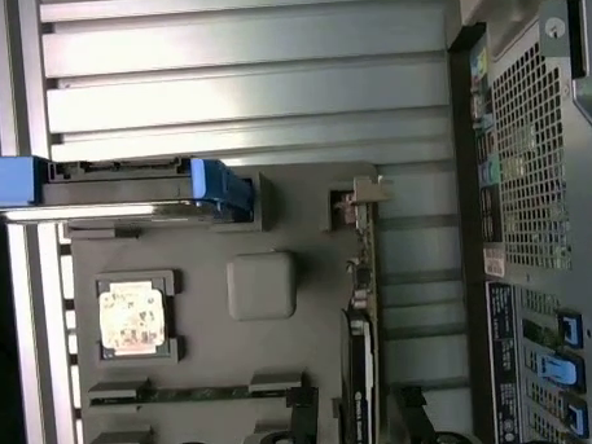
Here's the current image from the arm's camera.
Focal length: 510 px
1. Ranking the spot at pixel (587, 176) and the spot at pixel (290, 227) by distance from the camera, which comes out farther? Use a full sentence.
Of the spot at pixel (587, 176) and the spot at pixel (290, 227), the more distant from the viewpoint is the spot at pixel (290, 227).
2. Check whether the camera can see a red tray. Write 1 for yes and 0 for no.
0
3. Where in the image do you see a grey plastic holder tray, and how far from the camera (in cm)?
(312, 223), 36 cm
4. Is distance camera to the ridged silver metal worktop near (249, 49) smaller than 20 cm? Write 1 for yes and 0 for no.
0
